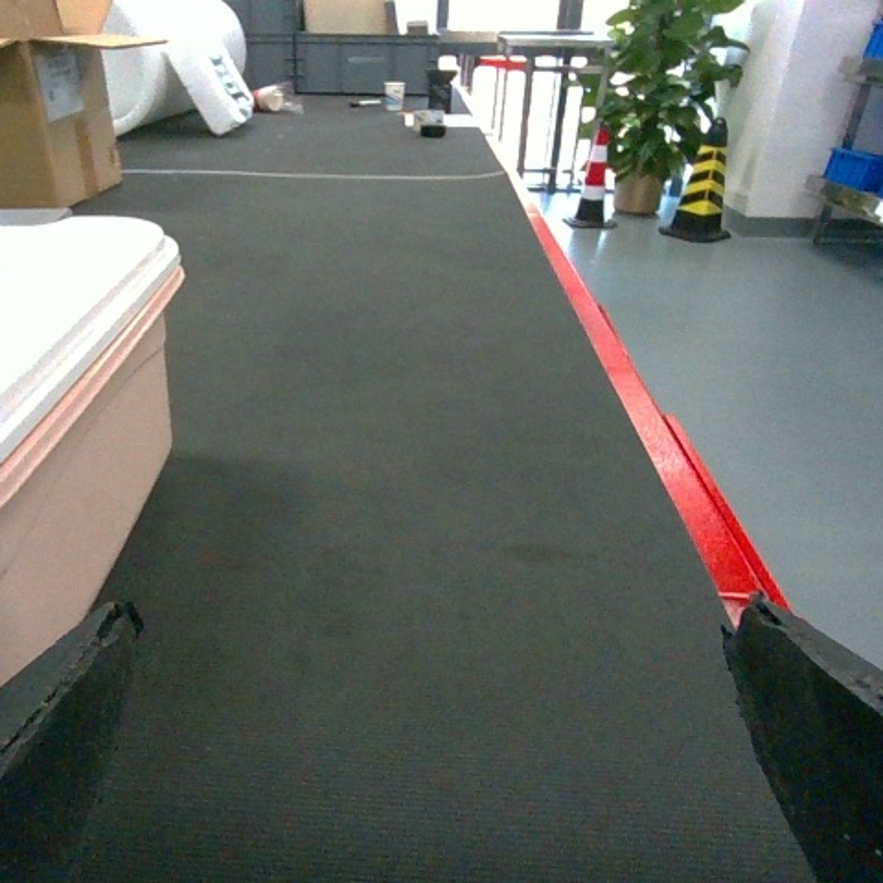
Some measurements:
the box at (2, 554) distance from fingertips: 232 millimeters
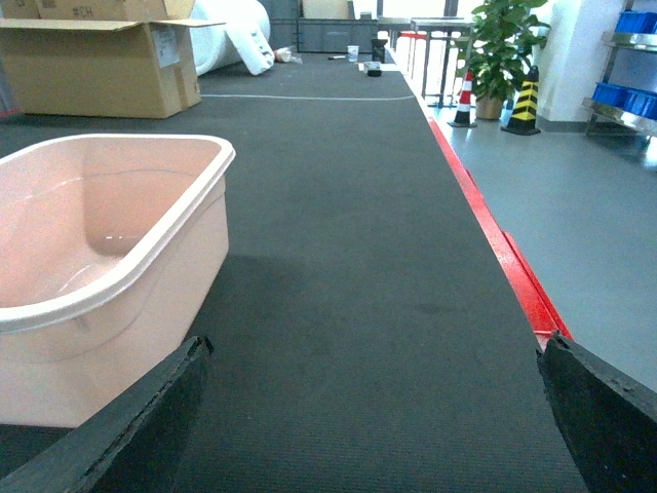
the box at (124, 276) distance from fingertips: 201 millimeters
